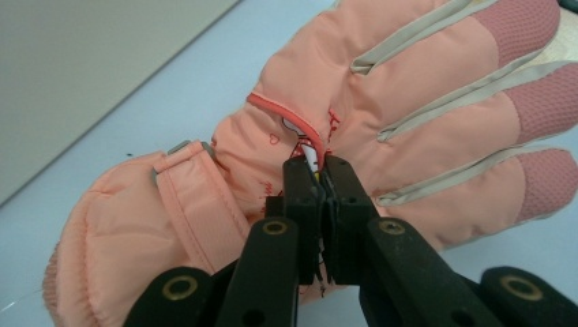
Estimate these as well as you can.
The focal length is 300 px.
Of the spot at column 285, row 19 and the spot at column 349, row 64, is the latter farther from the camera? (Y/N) N
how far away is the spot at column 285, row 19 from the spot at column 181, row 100 9.0 cm
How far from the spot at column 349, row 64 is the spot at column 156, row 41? 13.8 cm
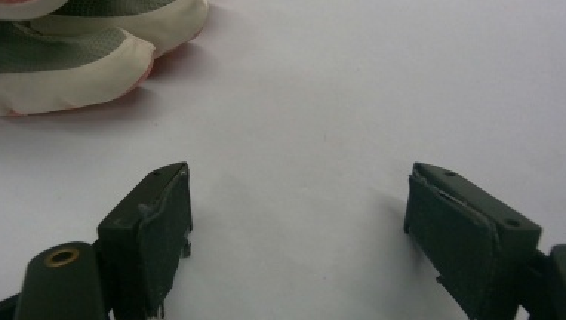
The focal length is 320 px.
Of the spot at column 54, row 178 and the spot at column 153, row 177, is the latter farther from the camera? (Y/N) N
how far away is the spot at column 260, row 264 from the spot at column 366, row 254 3.6 cm
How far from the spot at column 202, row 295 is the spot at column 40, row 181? 7.3 cm
